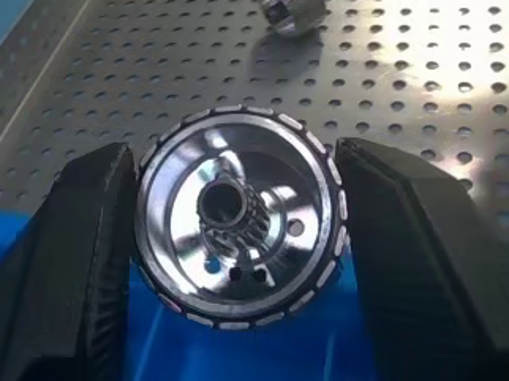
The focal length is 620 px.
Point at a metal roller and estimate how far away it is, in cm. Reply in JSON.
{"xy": [242, 203], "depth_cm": 10.3}
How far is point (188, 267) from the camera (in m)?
0.11
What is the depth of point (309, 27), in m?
0.34
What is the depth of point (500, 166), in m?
0.26
